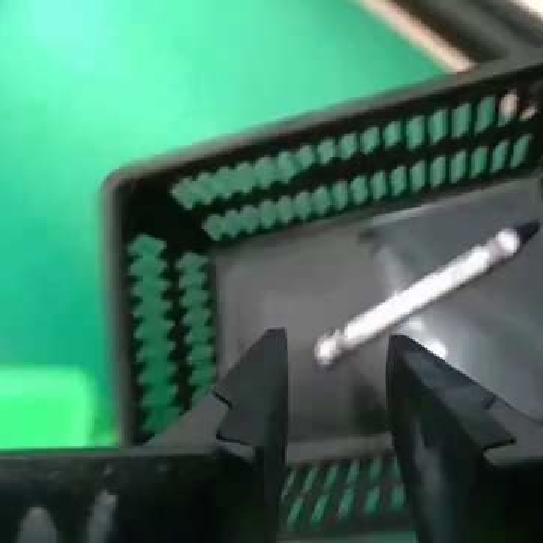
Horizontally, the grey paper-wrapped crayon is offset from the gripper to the right.
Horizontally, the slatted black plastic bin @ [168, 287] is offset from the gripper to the left.
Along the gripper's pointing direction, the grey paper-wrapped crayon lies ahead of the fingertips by 5.6 cm.
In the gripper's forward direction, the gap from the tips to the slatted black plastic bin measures 5.9 cm.
